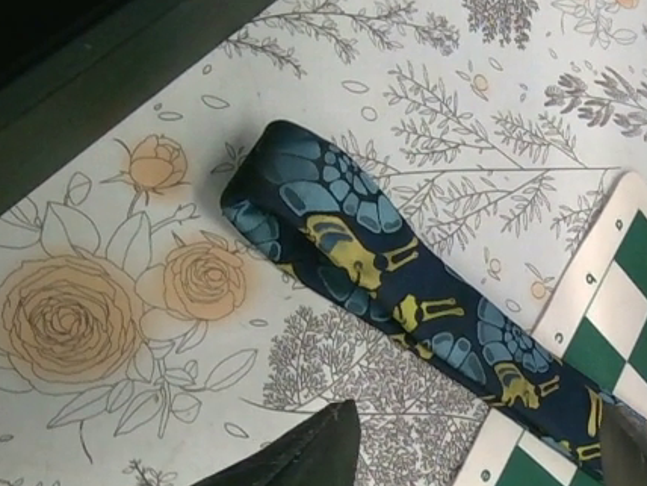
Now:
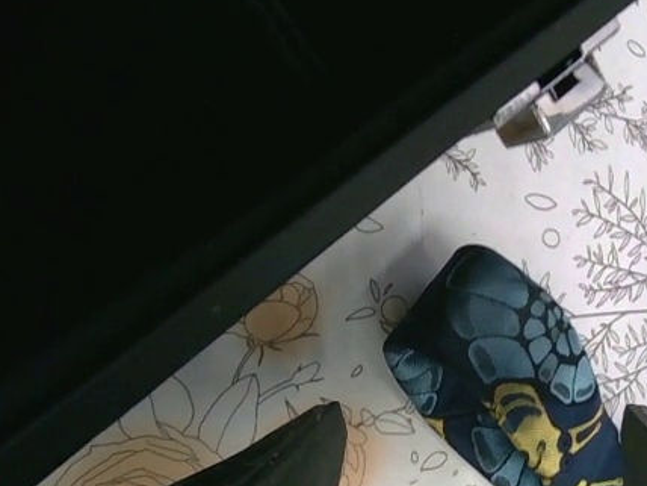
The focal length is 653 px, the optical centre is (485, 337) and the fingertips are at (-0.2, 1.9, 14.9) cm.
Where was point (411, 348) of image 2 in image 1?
[245, 200]
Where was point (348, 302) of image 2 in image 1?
[211, 159]
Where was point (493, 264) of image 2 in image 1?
[291, 130]
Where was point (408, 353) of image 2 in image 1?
[244, 206]
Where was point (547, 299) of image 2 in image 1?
[339, 152]
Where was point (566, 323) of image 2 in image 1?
[357, 168]
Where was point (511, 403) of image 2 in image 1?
[322, 229]
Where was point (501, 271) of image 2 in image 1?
[297, 134]
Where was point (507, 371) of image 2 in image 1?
[314, 206]
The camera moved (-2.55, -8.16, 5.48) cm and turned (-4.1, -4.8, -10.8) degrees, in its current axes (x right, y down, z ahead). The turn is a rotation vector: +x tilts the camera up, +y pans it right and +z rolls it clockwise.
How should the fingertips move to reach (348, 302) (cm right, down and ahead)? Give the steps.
Match in image 1: (211, 159)
Lens distortion: small
With the camera's turn undone = (211, 159) rotated by (4.1, 4.8, 10.8) degrees = (309, 71)
Shift in y = 71 - 302 = -231 px
Pixels from centre = 71 - 337 = -266 px
Depth = (focal length * move down - pixels from centre * move ahead) / shift = (653 * (-8.16) - (-266) * 5.48) / (-231) = (-5328.48 - (-1457.68)) / (-231) = -3870.8 / (-231) = 16.8 cm
Right of the camera = (x - centre x) * depth / focal length = (348 - 485) * 16.8 / 653 = -3.5 cm
Down from the camera = (y - centre y) * depth / focal length = (302 - 337) * 16.8 / 653 = -0.9 cm
Offset = (right, down, depth) - fingertips = (-3.5, -0.9, 16.8) - (-0.2, 1.9, 14.9) = (-3.3, -2.8, 1.9) cm
Between the fingers? no
